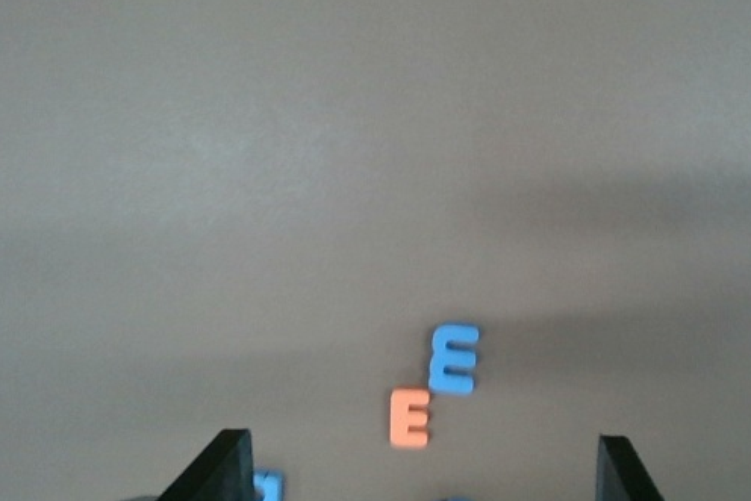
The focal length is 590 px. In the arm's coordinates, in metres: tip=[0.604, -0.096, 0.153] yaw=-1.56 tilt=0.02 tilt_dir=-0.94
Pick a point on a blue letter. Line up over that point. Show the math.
Blue letter: pixel (445, 356)
Going straight down, the gripper lands at: (439, 334)
Offset right in the picture ≈ 0.003 m
Offset up in the picture ≈ -0.012 m
Picture right, in the arm's axes = (cos(yaw), sin(yaw)) = (cos(-1.56), sin(-1.56)) = (0.011, -1.000)
Picture up, in the arm's axes = (-sin(yaw), cos(yaw)) = (1.000, 0.011)
Move = offset right * picture right + offset up * picture up = 0.003 * (0.011, -1.000) + (-0.012) * (1.000, 0.011) = (-0.012, -0.003) m
New position = tip + move = (0.604, -0.096) + (-0.012, -0.003) = (0.592, -0.099) m
Distance to move = sqrt((-0.012)^2 + (-0.003)^2) = 0.012 m
Lined up before the move (within 0.02 m)? 0.012 < 0.02, so yes
